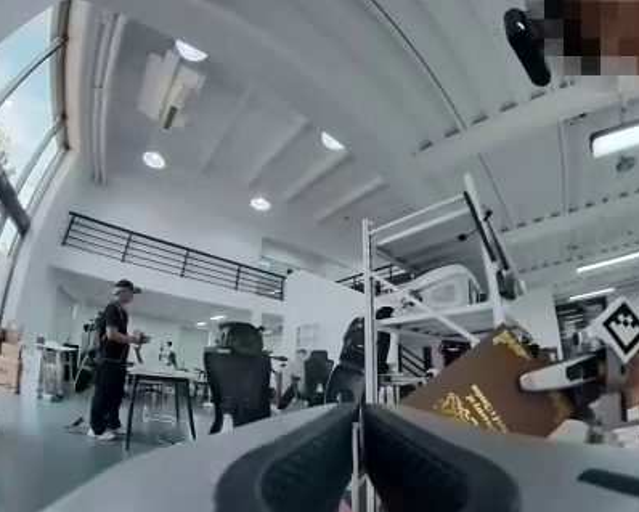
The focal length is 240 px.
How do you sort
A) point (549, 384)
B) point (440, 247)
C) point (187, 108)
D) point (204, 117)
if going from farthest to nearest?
point (204, 117), point (187, 108), point (440, 247), point (549, 384)

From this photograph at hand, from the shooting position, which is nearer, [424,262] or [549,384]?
[549,384]

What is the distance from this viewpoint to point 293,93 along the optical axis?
129.3 centimetres

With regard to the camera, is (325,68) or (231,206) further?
(231,206)

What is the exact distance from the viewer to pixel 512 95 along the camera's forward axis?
124.1 cm

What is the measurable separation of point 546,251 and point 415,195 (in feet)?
10.448

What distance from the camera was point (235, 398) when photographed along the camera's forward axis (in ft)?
4.046

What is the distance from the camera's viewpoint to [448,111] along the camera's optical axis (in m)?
1.505

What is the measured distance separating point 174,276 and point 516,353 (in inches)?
271.12

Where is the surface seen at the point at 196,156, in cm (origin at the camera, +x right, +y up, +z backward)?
(-327.2, 265.3, -604.4)

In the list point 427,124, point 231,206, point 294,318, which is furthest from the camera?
point 231,206

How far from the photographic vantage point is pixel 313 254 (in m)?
9.004

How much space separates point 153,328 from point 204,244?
9.088 feet

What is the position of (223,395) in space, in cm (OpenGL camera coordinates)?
(-58.8, -81.0, -127.1)

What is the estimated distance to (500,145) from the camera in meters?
1.474

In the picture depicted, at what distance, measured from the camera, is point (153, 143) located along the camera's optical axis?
5.436 metres

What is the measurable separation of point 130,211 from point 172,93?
322.2cm

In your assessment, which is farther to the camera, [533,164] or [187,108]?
[187,108]

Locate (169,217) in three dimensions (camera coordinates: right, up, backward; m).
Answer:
(-4.044, 1.084, -6.145)

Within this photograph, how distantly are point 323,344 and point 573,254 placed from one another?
217.92 inches

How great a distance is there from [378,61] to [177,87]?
14.209 ft

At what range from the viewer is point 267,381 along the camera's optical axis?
1174 millimetres

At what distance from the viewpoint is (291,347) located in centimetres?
617.0
